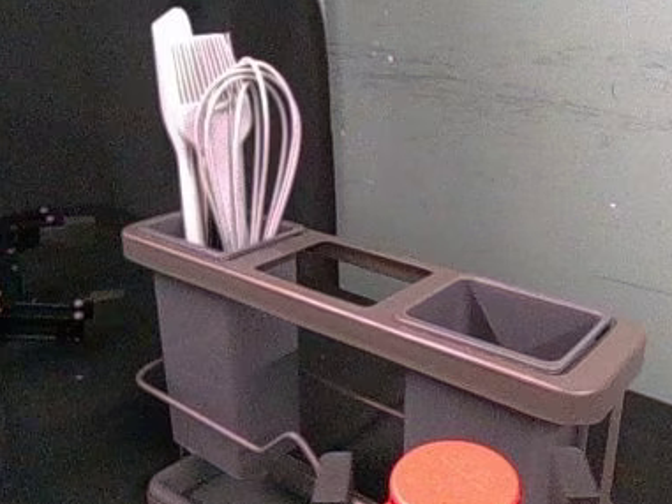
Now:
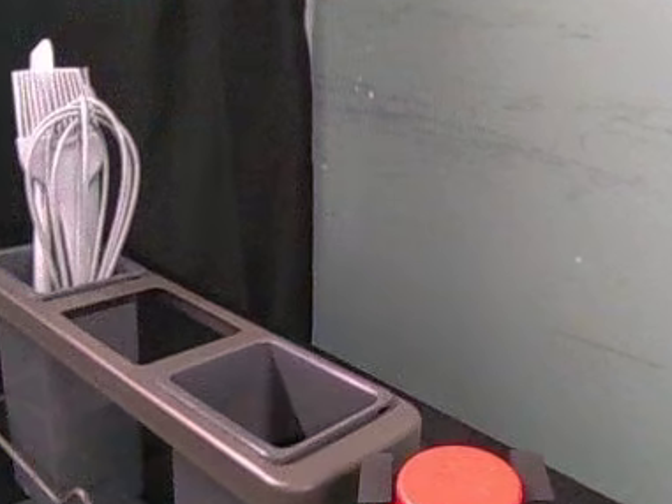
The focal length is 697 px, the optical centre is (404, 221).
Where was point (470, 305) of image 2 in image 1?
[504, 258]
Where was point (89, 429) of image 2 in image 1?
[261, 382]
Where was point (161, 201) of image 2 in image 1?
hidden
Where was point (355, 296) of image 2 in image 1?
hidden
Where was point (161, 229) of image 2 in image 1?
hidden
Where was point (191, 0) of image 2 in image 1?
out of view
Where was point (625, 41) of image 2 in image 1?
out of view
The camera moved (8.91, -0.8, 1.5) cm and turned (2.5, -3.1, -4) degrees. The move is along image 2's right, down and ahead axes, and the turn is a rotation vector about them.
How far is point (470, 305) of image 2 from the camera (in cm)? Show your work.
Match in image 1: (504, 258)
Lens distortion: small
Corrected for the turn = (504, 258) rotated by (-2.5, 3.1, 4) degrees = (539, 297)
Parallax in x = 539 - 470 = 69 px
Pixels from centre = 539 - 404 = 135 px
Depth = (focal length * move right - pixels from centre * move ahead) / parallax = (697 * 8.91 - 135 * 1.5) / 69 = (6210.27 - 202.5) / 69 = 6007.77 / 69 = 87.1 cm
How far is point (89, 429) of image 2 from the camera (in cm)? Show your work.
Match in image 1: (261, 382)
Lens distortion: small
Corrected for the turn = (261, 382) rotated by (-2.5, 3.1, 4) degrees = (287, 403)
Parallax in x = 287 - 89 = 198 px
Pixels from centre = 287 - 404 = -117 px
Depth = (focal length * move right - pixels from centre * move ahead) / parallax = (697 * 8.91 - (-117) * 1.5) / 198 = (6210.27 - (-175.5)) / 198 = 6385.77 / 198 = 32.3 cm
